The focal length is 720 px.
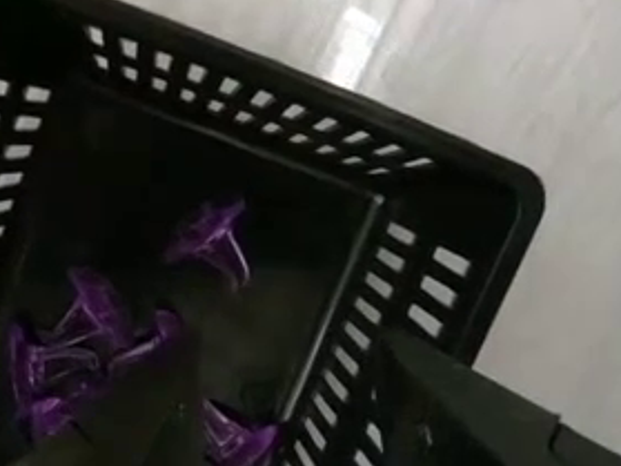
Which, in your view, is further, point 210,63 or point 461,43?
point 461,43

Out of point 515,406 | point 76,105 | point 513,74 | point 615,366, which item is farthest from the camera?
point 615,366

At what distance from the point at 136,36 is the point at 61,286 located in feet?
0.263

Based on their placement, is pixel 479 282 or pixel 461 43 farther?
pixel 461 43

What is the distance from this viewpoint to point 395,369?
0.096m

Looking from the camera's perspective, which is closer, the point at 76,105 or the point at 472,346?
the point at 472,346

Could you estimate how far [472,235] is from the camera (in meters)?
0.150

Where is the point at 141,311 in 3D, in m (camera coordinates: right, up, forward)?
(-0.044, -0.020, 0.184)

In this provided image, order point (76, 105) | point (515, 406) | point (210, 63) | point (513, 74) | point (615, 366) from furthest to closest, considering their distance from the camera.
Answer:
point (615, 366) → point (513, 74) → point (76, 105) → point (210, 63) → point (515, 406)

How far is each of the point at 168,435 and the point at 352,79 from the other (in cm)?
13.2

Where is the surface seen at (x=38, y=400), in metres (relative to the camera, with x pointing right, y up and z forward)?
(-0.072, -0.044, 0.182)

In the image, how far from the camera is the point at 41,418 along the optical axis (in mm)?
182

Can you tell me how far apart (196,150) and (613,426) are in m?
0.144

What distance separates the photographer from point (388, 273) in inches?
6.92

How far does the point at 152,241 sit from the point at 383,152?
0.211 feet

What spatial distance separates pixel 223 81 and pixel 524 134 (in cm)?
9.0

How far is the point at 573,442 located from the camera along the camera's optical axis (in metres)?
0.074

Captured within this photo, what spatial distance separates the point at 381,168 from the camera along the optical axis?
6.57 inches

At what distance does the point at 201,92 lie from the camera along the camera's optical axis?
0.152m

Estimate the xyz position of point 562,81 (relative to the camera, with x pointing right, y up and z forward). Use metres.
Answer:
(0.064, 0.039, 0.195)

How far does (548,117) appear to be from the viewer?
0.197m

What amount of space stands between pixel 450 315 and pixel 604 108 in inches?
3.36

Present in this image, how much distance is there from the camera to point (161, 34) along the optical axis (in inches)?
4.92
